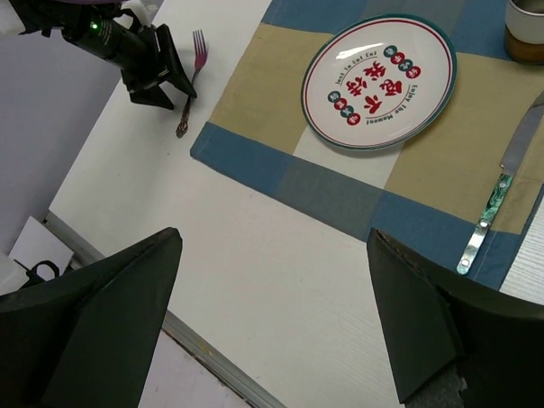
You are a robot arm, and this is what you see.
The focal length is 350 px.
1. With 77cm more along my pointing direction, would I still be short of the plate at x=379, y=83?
No.
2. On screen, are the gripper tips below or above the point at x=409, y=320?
Above.
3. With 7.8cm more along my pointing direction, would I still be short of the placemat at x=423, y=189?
Yes.
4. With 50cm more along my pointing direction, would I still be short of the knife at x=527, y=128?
No.
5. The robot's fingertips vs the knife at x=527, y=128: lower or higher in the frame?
Lower.
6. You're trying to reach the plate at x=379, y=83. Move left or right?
Right.
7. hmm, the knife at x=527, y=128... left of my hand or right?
Right.
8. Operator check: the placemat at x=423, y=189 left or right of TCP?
Right.
